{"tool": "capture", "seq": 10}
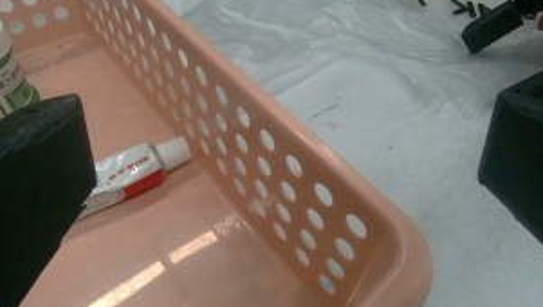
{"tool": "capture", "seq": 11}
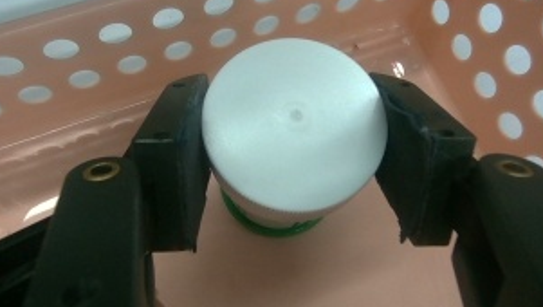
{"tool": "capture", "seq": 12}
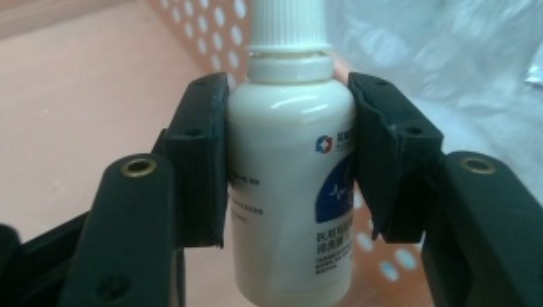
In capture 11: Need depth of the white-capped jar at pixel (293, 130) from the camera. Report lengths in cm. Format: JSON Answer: {"answer_cm": 7.8}
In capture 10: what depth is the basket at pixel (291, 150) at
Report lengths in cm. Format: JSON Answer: {"answer_cm": 13.9}
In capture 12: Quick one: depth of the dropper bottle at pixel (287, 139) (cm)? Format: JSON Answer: {"answer_cm": 8.9}
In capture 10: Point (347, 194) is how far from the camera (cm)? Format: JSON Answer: {"answer_cm": 12.4}
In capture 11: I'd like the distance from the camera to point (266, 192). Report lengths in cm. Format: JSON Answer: {"answer_cm": 7.4}
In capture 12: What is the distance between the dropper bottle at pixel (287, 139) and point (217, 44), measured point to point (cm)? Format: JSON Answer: {"answer_cm": 12.9}
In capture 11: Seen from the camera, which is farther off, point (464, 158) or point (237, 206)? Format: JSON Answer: {"answer": "point (237, 206)"}
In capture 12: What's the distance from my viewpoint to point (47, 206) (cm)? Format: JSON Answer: {"answer_cm": 18.1}
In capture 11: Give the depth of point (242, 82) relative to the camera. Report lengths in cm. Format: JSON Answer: {"answer_cm": 8.1}
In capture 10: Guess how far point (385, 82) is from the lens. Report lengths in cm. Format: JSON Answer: {"answer_cm": 27.4}
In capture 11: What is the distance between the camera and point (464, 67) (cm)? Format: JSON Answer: {"answer_cm": 13.2}
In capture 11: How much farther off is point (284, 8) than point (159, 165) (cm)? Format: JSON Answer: {"answer_cm": 4.8}
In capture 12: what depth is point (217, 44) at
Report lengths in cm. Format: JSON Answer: {"answer_cm": 20.1}
